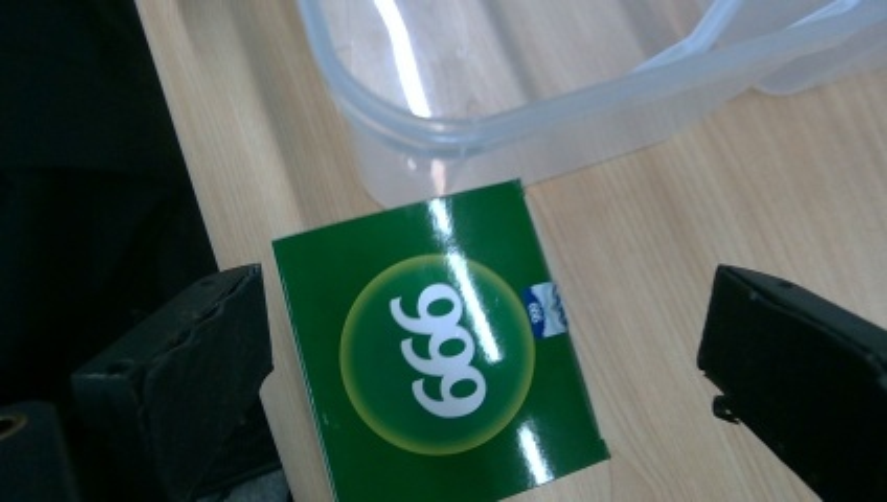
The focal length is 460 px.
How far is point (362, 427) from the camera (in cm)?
11.9
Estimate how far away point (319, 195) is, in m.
0.206
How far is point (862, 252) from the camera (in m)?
0.235
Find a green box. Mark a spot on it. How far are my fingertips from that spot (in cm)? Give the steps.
Where the fingertips would meet: pixel (478, 285), depth ~ 11.2 cm
Green box: pixel (455, 415), depth ~ 12.2 cm
Forward = object depth - fingertip depth = 12.2 - 11.2 = 1.0 cm
Right of the fingertips ~ -0.5 cm
Down from the fingertips ~ 3.6 cm
Straight-line distance = sqrt(forward**2 + right**2 + down**2) = sqrt(1.0**2 + (-0.5)**2 + 3.6**2) = 3.8 cm
